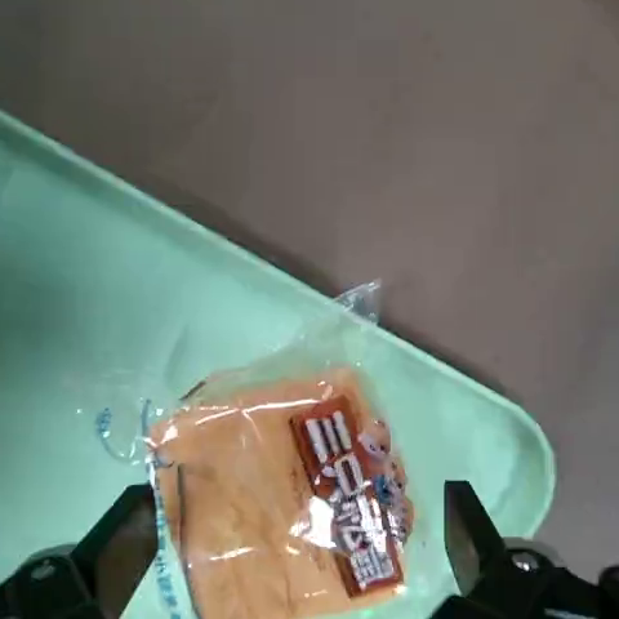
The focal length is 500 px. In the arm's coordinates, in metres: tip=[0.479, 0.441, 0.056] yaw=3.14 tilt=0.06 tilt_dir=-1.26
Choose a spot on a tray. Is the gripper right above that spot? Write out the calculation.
Tray: pixel (70, 293)
Spot straight below the gripper: (304, 486)
Offset right in the picture ≈ -0.097 m
Offset up in the picture ≈ 0.060 m
Picture right, in the arm's axes = (cos(yaw), sin(yaw)) = (cos(3.14), sin(3.14)) = (-1.000, 0.002)
Picture up, in the arm's axes = (-sin(yaw), cos(yaw)) = (-0.002, -1.000)
Move = offset right · picture right + offset up · picture up = -0.097 · (-1.000, 0.002) + 0.060 · (-0.002, -1.000) = (0.097, -0.060) m
New position = tip + move = (0.479, 0.441) + (0.097, -0.060) = (0.576, 0.381) m
Distance to move = √(0.097² + (-0.060)²) = 0.114 m
Lined up (within 0.02 m)? 0.114 ≥ 0.02, so no
